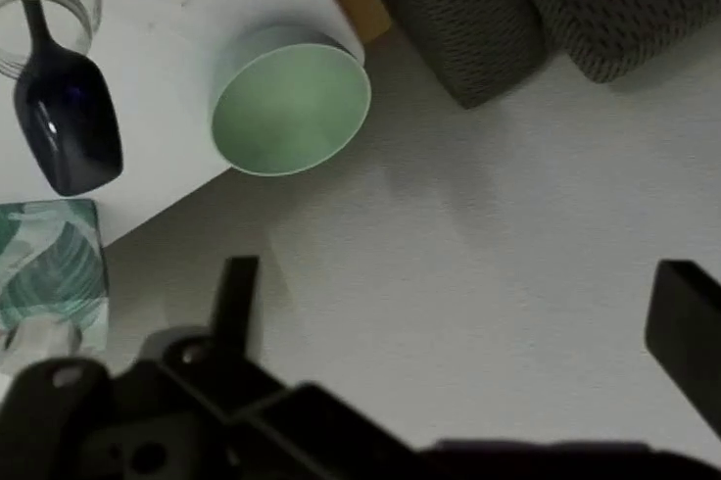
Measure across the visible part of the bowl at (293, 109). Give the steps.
Physical size ≈ 14.9 cm
Edges: (289, 175), (292, 21)
Size in the image = √((292 − 289)² + (175 − 21)²) = 154 px
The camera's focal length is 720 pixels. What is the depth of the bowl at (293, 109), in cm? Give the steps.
Distance from the camera = focal length × physical size ÷ size in the image = 720 × 14.9 ÷ 154 = 69.7 cm
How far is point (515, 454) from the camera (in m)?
0.096
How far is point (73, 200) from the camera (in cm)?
73.8
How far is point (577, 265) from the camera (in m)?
0.825
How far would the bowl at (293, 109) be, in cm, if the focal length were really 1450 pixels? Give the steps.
Distance from the camera = focal length × physical size ÷ size in the image = 1450 × 14.9 ÷ 154 = 140.3 cm
